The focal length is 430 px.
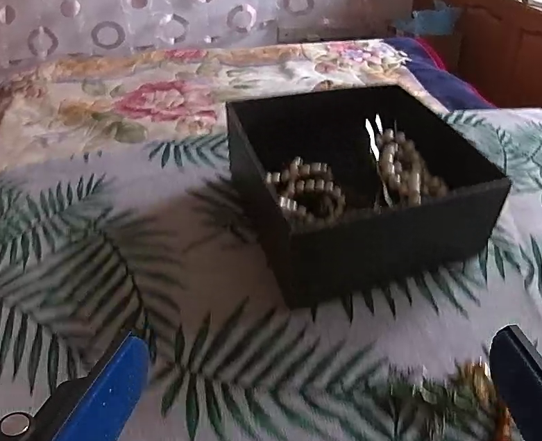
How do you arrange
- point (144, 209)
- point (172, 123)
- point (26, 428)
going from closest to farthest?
point (26, 428) < point (144, 209) < point (172, 123)

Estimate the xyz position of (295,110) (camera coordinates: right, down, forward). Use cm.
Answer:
(1.5, -7.2, 27.4)

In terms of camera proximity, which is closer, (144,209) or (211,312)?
(211,312)

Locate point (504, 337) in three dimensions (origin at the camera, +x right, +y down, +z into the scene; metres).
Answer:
(0.060, 0.031, 0.096)

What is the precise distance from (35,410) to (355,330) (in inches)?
6.38

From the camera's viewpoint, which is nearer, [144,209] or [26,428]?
[26,428]

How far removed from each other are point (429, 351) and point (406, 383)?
0.072 feet

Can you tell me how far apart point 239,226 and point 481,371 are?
0.528 feet

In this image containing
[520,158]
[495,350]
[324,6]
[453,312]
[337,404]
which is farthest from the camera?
[324,6]

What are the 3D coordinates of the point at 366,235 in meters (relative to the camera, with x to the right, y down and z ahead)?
(0.043, 0.007, 0.188)

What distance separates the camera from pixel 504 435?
0.151 metres

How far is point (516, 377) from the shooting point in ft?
0.282

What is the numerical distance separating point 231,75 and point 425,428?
3.793 ft

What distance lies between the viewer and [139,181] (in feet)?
0.978

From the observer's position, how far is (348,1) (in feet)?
6.331

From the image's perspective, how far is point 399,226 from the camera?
0.191 meters

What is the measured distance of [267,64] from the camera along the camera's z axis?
124.1 cm

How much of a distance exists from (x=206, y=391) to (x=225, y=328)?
1.42 inches

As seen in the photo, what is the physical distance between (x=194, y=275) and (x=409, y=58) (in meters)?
1.314

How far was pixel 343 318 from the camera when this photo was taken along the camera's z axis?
0.680ft

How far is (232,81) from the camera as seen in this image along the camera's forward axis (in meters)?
1.150

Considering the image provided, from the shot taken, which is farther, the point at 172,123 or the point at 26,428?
the point at 172,123

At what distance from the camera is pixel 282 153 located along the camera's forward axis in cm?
28.3
